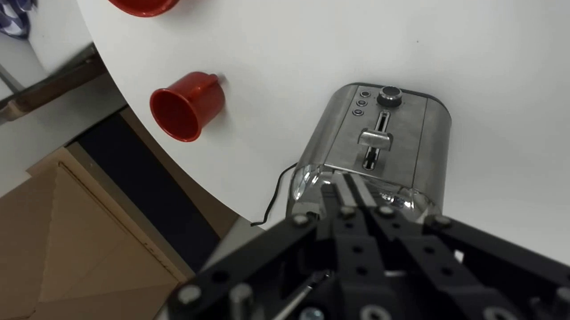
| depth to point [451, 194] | 47.8 cm. |
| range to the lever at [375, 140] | 31.2 cm. |
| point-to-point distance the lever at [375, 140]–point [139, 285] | 96.6 cm. |
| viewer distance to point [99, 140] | 94.1 cm. |
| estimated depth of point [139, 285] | 100.7 cm. |
